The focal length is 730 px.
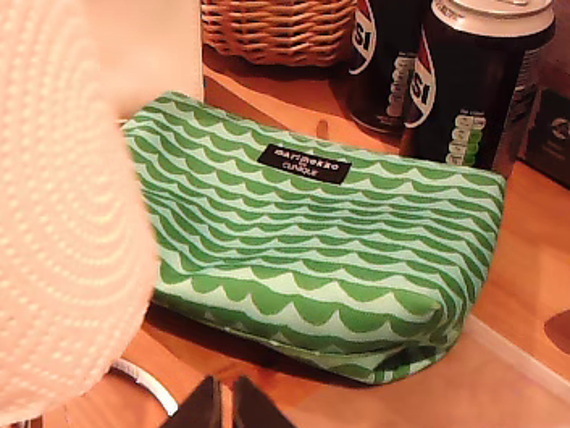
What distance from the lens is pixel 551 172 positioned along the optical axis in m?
0.46

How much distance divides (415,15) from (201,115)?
0.14m

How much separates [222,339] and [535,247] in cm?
18.1

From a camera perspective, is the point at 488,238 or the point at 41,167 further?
the point at 488,238

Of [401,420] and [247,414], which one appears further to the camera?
[401,420]

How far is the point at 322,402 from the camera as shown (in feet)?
1.07

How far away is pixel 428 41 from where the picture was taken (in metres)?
0.40

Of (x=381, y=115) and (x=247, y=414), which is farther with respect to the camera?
(x=381, y=115)

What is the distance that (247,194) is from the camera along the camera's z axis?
0.41 meters

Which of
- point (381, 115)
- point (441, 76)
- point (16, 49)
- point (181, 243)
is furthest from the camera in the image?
point (381, 115)

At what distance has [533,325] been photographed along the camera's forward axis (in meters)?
0.37

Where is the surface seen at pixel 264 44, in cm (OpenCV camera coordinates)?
(-1.5, -11.8, 51.7)

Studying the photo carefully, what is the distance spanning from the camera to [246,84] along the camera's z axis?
533 mm

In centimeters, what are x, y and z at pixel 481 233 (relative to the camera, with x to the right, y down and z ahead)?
(9.4, 1.0, 36.2)

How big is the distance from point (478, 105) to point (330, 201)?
9.1 cm

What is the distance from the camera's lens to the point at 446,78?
39.5 cm

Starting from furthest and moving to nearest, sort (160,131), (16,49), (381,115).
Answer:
(381,115)
(160,131)
(16,49)

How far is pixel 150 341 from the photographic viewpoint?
0.35 m

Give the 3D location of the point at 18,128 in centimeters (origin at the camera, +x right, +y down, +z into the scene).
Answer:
(-5.2, -1.7, 14.0)

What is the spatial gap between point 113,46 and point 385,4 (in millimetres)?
167

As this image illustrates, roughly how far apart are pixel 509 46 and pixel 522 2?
2.5cm

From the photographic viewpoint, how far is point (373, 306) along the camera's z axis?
30.2cm

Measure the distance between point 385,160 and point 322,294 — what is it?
13.4 cm
